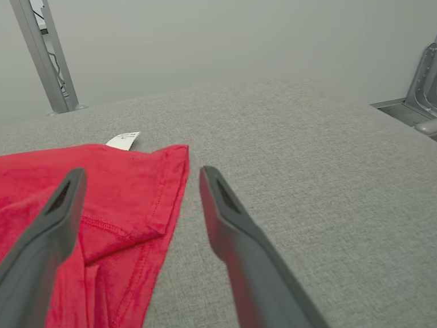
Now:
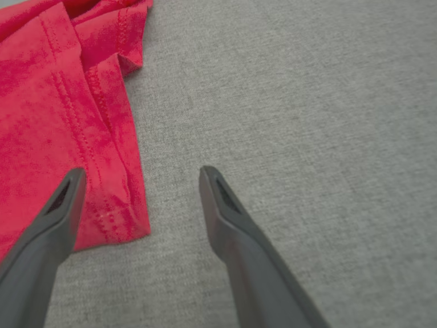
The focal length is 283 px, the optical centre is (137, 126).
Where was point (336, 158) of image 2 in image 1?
[196, 242]
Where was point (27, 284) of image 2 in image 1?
on the gripper
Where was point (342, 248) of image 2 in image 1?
[187, 298]
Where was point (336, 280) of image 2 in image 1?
[180, 317]
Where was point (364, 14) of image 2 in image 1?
[235, 146]
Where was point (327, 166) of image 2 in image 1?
[189, 247]
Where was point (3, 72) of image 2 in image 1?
out of view
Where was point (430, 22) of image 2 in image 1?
[274, 152]
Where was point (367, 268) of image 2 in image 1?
[199, 309]
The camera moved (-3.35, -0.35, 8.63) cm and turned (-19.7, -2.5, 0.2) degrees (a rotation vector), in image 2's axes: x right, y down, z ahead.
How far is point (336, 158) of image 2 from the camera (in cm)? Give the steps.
Match in image 1: (196, 242)
Lens distortion: small
With the camera's turn undone = (196, 242) rotated by (19.7, 2.5, -0.2) degrees = (204, 139)
Shift in x = 204 − 336 = -132 px
Pixels from centre = 204 − 137 = 67 px
Depth = (focal length × move right − pixels from centre × move ahead) / shift = (283 × (-3.35) − 67 × 8.63) / (-132) = (-948.05 − 578.21) / (-132) = -1526.26 / (-132) = 11.6 cm
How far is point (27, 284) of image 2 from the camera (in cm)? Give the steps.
Match in image 1: it moves with the camera, so can't triangulate
Estimated depth ≈ 6.3 cm
